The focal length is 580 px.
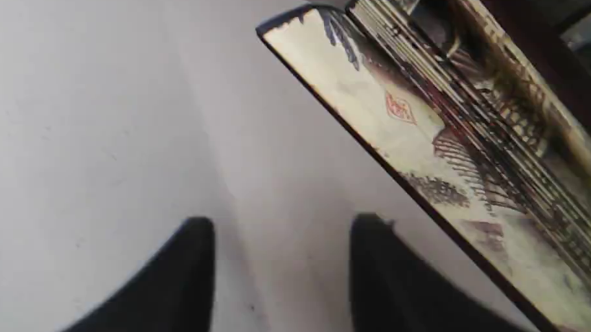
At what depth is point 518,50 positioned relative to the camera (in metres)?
0.220

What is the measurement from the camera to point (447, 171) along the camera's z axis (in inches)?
8.34

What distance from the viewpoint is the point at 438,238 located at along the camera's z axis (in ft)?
1.493

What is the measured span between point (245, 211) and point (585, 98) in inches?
6.57

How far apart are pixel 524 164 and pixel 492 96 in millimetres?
27

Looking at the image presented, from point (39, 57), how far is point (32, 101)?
2.9cm

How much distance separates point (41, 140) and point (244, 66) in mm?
178

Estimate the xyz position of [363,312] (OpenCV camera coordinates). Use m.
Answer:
(0.011, 0.023, 0.094)

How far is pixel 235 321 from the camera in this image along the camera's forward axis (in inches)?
10.30

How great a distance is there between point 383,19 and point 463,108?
1.76 inches

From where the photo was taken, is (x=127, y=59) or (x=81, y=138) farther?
(x=127, y=59)

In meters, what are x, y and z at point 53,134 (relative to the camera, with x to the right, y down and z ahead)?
(-0.103, -0.013, 0.246)

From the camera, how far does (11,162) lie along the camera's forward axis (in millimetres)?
225

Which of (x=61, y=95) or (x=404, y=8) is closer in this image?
(x=404, y=8)

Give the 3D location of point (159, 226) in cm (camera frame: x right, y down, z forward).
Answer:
(-6.0, 2.7, 26.0)

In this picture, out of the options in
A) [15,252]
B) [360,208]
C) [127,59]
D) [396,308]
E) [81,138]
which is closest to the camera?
[396,308]

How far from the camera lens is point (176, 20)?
365 millimetres

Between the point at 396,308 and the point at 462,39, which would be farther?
the point at 462,39

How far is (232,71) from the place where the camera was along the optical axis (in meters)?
0.377

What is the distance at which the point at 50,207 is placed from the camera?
8.90 inches

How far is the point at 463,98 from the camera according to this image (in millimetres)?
219

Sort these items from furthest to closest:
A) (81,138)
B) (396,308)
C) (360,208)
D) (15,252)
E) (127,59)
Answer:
(360,208) > (127,59) > (81,138) > (15,252) > (396,308)

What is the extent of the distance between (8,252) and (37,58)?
0.332 feet
